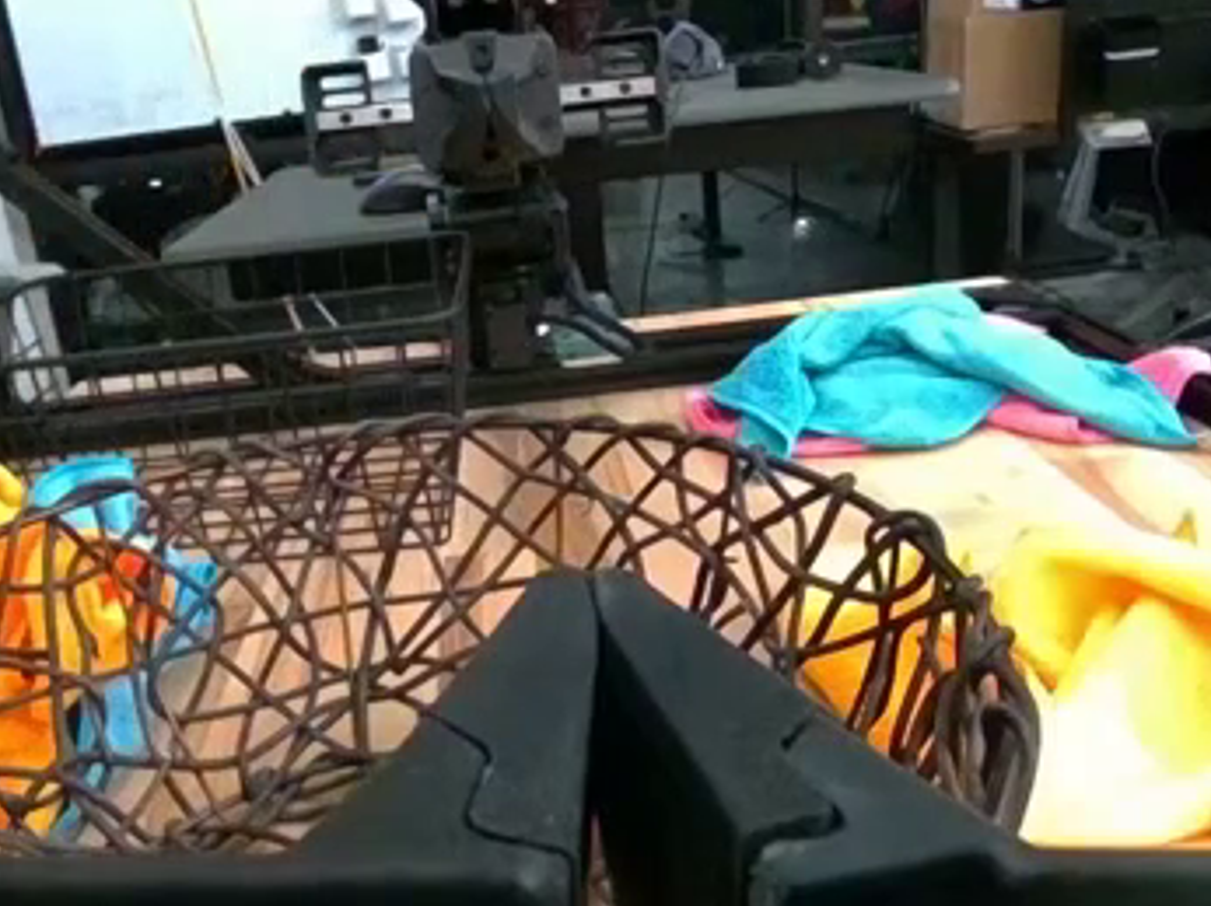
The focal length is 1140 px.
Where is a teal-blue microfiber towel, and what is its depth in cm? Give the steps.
Pixel: (894, 372)
Edge pixels: (732, 373), (1117, 366)
Size in pixels = sqrt((1117 - 732)**2 + (373 - 366)**2) = 385 px
True size ~ 22.1 cm
Depth = focal length * true size / size in pixels = 1140 * 22.1 / 385 = 65.4 cm
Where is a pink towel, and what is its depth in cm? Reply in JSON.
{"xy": [1174, 365], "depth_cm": 63.5}
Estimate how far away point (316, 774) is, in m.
0.379
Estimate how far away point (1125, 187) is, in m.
2.707
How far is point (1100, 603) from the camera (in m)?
0.373
